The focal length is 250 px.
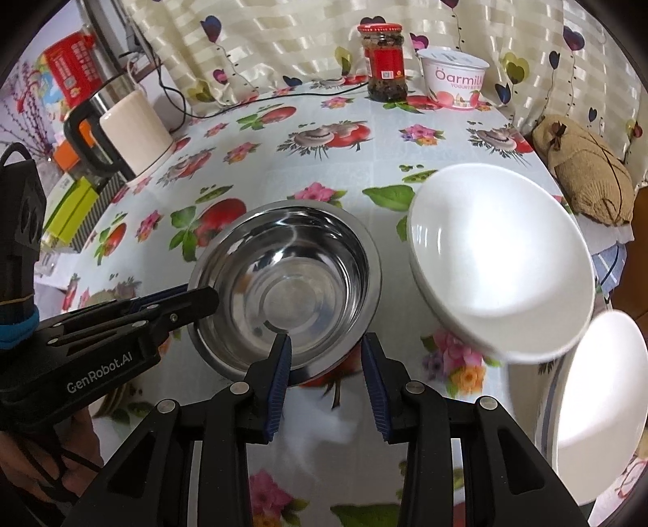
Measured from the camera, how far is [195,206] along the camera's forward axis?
0.27 meters

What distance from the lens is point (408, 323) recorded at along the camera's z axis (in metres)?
0.15

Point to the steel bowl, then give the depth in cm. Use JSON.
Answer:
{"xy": [289, 283], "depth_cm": 17.2}

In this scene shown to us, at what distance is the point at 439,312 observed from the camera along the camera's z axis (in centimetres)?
8.8

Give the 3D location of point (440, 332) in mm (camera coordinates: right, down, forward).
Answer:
(76, 37, 147)

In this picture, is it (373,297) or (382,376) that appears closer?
(382,376)

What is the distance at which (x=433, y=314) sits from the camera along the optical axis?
15.4 cm

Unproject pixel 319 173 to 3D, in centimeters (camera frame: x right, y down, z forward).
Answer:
(-0.4, -10.8, 24.7)

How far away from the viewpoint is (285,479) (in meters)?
0.12

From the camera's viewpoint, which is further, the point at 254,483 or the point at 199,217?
the point at 199,217

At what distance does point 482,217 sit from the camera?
0.383ft

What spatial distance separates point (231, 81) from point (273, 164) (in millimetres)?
346

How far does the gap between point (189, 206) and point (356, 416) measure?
295 mm

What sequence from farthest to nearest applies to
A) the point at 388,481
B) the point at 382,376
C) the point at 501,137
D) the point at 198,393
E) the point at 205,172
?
the point at 205,172 → the point at 501,137 → the point at 198,393 → the point at 388,481 → the point at 382,376

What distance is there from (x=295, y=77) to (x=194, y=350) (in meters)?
0.53

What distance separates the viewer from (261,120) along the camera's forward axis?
1.200ft

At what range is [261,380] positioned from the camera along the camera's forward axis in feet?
0.27

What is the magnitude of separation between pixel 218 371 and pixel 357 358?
0.09 meters
